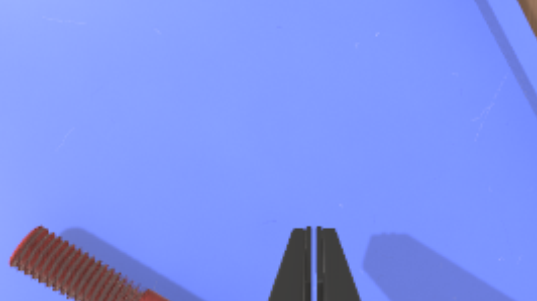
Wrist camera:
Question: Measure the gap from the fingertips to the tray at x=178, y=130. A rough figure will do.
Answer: approx. 5 cm

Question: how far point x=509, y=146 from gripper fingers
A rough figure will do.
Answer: approx. 6 cm

